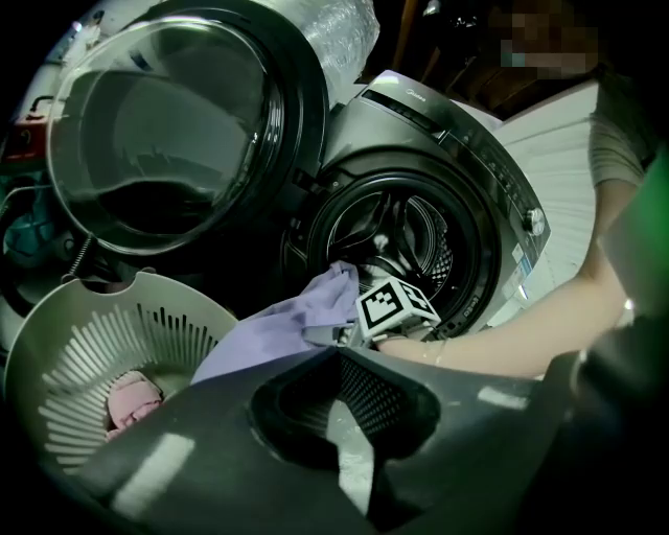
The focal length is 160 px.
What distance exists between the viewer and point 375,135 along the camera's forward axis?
0.24 meters

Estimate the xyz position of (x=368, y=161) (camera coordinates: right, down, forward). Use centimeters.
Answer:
(6.3, -20.9, 26.6)

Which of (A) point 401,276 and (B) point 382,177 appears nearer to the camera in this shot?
(B) point 382,177

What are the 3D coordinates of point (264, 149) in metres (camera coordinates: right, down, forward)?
(-0.095, -0.162, 0.172)

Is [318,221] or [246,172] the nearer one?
[246,172]

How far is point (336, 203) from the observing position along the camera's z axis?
30.7cm

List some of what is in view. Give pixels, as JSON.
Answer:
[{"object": "grey short sleeve", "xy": [620, 141]}]

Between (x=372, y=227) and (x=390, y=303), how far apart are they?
1.915 ft

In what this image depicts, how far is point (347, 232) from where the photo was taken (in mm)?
746

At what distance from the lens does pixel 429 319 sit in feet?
0.57

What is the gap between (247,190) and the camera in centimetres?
19.8

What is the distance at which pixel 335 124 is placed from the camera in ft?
0.85

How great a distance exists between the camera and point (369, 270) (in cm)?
77.9

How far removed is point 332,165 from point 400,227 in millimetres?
494

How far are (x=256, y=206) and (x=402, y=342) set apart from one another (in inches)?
11.42

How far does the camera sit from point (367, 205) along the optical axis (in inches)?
27.31

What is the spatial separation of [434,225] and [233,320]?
766 millimetres

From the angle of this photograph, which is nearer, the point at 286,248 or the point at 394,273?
the point at 286,248
